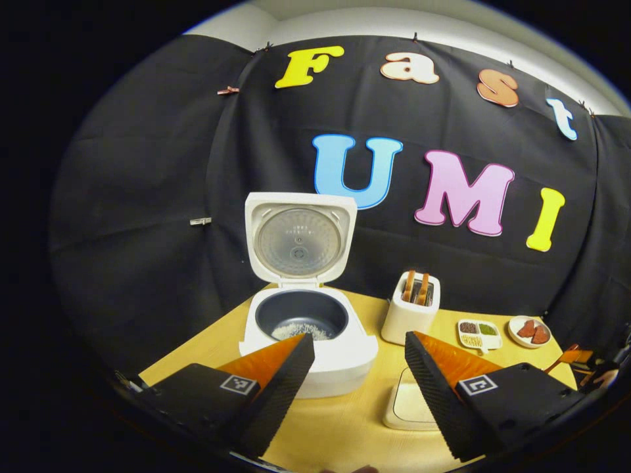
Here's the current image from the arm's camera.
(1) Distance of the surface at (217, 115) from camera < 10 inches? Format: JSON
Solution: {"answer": false}
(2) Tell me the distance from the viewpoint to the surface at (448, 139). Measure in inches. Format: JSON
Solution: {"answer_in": 21.5}
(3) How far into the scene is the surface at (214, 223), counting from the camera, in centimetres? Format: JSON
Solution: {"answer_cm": 93.3}
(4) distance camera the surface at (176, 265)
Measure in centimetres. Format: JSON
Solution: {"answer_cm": 79.2}
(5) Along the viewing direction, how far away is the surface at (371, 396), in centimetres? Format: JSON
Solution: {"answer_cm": 32.4}
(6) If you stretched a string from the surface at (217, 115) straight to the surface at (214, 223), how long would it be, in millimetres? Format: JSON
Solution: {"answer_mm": 599}
